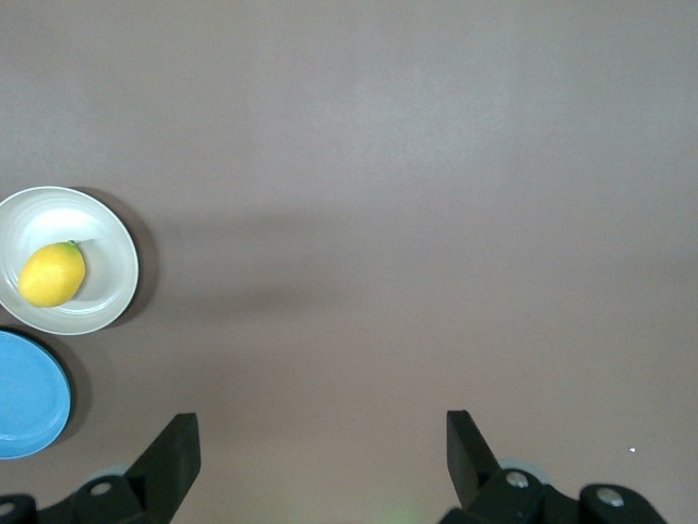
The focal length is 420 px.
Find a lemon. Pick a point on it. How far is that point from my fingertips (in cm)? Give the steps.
Where the fingertips would meet: at (323, 417), depth ≈ 16.4 cm
Lemon: at (52, 273), depth ≈ 51.6 cm
Forward = object depth - fingertip depth = 51.6 - 16.4 = 35.2 cm
Right of the fingertips ≈ -35.8 cm
Down from the fingertips ≈ -4.8 cm
Distance = √(forward² + right² + down²) = √(35.2² + (-35.8)² + (-4.8)²) = 50.4 cm
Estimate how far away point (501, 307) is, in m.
0.603
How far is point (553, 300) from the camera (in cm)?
60.4
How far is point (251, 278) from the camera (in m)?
0.582
